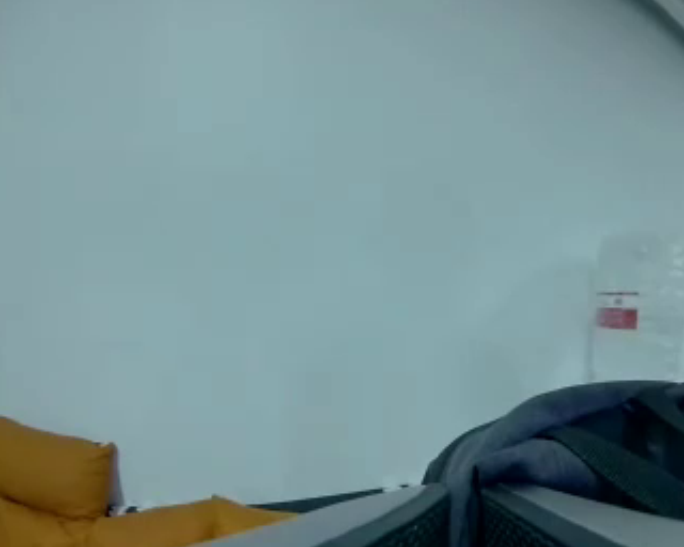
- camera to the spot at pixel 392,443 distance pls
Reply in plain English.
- The spot at pixel 392,443 lies at roughly 70.0 cm from the camera.
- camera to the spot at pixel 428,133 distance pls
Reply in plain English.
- The spot at pixel 428,133 lies at roughly 78.5 cm from the camera.
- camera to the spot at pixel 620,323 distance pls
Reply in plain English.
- The spot at pixel 620,323 lies at roughly 60.0 cm from the camera.
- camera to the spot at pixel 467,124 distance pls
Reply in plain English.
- The spot at pixel 467,124 lies at roughly 79.9 cm from the camera.
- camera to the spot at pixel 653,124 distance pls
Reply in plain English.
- The spot at pixel 653,124 lies at roughly 91.8 cm from the camera.
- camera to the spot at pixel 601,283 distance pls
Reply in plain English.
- The spot at pixel 601,283 lies at roughly 69.0 cm from the camera.
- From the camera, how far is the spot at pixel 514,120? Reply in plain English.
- The spot at pixel 514,120 is at a depth of 81.9 cm.
